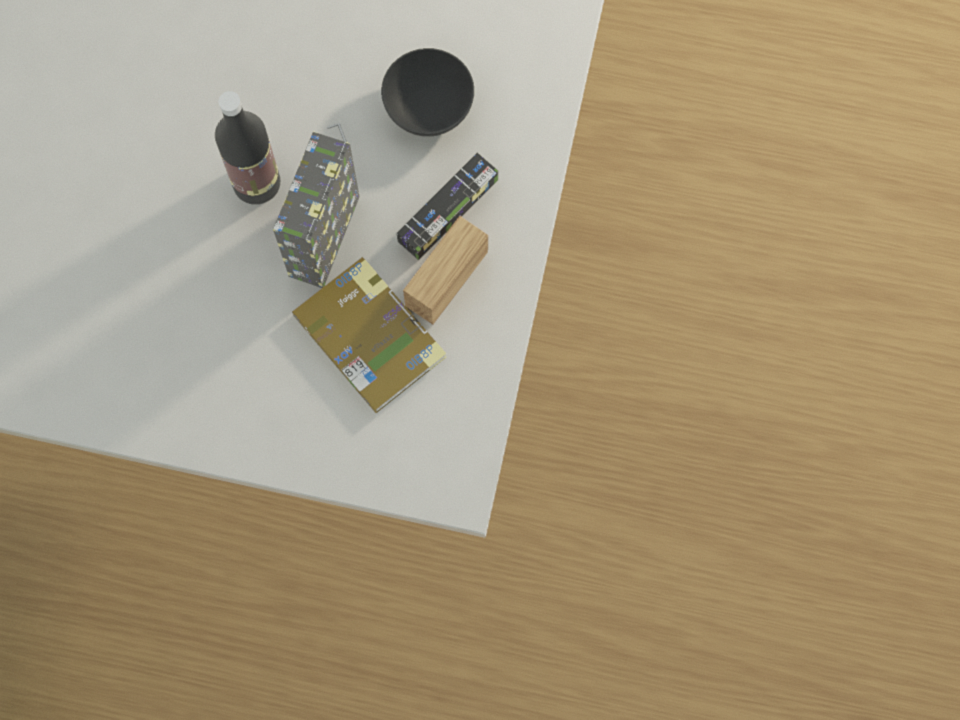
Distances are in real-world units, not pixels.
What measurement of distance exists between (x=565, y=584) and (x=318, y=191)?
121.0cm

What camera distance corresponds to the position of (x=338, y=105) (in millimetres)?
2676

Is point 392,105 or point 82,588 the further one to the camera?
point 82,588

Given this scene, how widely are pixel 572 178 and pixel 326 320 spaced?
1137mm

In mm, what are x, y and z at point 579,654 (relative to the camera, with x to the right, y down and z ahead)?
(194, 575, 3286)

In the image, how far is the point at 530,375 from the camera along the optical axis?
11.287 ft

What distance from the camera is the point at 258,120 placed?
245.1 cm

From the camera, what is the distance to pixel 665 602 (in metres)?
3.314

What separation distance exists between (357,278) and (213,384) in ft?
0.889

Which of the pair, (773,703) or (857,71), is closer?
(773,703)

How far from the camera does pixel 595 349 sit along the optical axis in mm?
3456

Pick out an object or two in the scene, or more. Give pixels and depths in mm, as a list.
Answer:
- box (447, 206): 2585 mm
- bowl (427, 91): 2678 mm

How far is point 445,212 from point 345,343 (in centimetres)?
25.4

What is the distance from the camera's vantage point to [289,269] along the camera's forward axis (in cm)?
255.6

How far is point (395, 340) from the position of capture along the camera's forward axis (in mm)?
2548

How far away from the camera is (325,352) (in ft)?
8.367

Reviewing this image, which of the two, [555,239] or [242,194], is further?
[555,239]

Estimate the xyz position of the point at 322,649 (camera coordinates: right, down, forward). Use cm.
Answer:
(-30.7, 56.5, 328.8)
